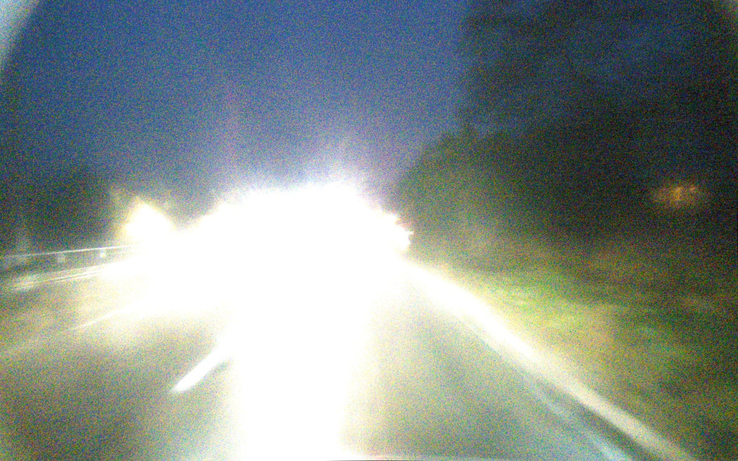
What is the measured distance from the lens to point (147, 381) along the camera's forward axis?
6.10 m

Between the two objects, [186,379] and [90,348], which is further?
[90,348]

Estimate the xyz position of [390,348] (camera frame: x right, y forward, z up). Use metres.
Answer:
(0.19, 7.66, -1.43)

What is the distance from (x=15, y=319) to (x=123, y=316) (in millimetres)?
1735

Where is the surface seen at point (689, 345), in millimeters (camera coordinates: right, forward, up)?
(3435, 6771, -1236)

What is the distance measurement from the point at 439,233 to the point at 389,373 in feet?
119

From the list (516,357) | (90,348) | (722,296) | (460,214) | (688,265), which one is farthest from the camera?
(460,214)

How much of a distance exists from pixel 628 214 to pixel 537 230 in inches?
316

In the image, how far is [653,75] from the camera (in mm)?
17087

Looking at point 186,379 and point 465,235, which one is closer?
point 186,379

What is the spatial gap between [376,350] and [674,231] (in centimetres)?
1046

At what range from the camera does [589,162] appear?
19323 millimetres

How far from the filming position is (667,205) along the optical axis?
15.7m

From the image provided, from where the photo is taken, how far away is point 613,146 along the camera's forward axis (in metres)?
18.0

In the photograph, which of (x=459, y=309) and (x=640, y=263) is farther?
(x=640, y=263)

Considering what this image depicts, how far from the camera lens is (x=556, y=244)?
21.0m

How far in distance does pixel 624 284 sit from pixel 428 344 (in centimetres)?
677

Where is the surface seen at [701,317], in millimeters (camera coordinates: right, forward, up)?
(4517, 8579, -1200)

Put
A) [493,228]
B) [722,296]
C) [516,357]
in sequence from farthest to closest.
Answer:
[493,228], [722,296], [516,357]

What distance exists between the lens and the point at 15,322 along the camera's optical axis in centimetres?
1046

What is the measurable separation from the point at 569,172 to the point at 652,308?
34.4ft

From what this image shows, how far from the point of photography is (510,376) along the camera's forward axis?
6.45 m

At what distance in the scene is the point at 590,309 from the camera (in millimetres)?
9283
